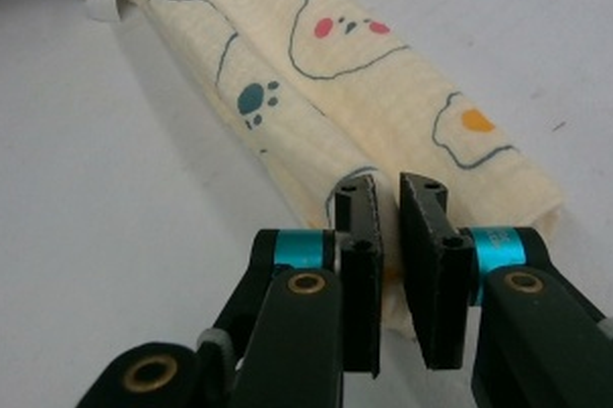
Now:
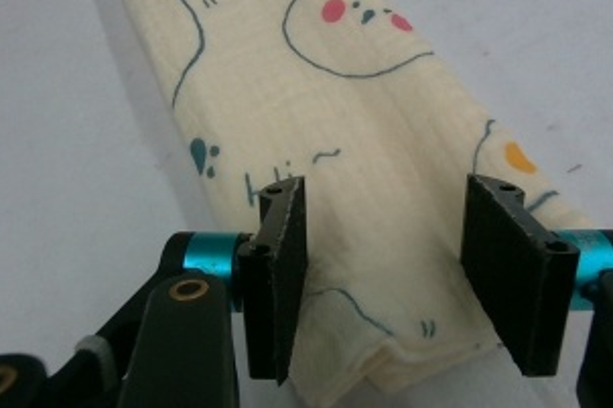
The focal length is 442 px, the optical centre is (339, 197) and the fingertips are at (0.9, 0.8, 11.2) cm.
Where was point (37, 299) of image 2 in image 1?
[124, 306]
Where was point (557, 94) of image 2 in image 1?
[537, 66]
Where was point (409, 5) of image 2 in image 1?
[399, 15]
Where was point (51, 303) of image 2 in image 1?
[135, 309]
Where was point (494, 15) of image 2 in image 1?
[475, 9]
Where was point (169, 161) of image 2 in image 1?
[213, 179]
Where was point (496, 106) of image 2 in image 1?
[480, 86]
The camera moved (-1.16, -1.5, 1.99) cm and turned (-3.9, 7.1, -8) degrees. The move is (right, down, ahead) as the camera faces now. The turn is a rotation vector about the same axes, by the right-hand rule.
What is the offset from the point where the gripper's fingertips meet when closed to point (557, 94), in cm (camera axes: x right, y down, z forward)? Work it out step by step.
Match in image 1: (537, 66)
Lens distortion: small
Corrected for the turn = (537, 66) rotated by (3.9, -7.1, 8) degrees = (495, 64)
Shift in x = 495 − 557 = -62 px
Pixels from centre = 495 − 339 = 156 px
Depth = (focal length × move right − pixels from centre × move ahead) / shift = (442 × (-1.16) − 156 × 1.99) / (-62) = (-512.72 − 310.44) / (-62) = -823.16 / (-62) = 13.3 cm
Right of the camera = (x − centre x) × depth / focal length = (557 − 339) × 13.3 / 442 = 6.6 cm
Down from the camera = (y − centre y) × depth / focal length = (94 − 197) × 13.3 / 442 = -3.1 cm
Offset = (right, down, depth) − fingertips = (6.6, -3.1, 13.3) − (0.9, 0.8, 11.2) = (5.7, -3.9, 2.1) cm
Between the fingers? no
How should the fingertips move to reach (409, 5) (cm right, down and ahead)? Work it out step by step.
Match in image 1: (399, 15)
Lens distortion: small
Corrected for the turn = (399, 15) rotated by (3.9, -7.1, 8) degrees = (372, -12)
Shift in x = 372 − 409 = -37 px
Pixels from centre = 372 − 339 = 33 px
Depth = (focal length × move right − pixels from centre × move ahead) / shift = (442 × (-1.16) − 33 × 1.99) / (-37) = (-512.72 − 65.67) / (-37) = -578.39 / (-37) = 15.6 cm
Right of the camera = (x − centre x) × depth / focal length = (409 − 339) × 15.6 / 442 = 2.5 cm
Down from the camera = (y − centre y) × depth / focal length = (5 − 197) × 15.6 / 442 = -6.8 cm
Offset = (right, down, depth) − fingertips = (2.5, -6.8, 15.6) − (0.9, 0.8, 11.2) = (1.6, -7.6, 4.4) cm
Between the fingers? no
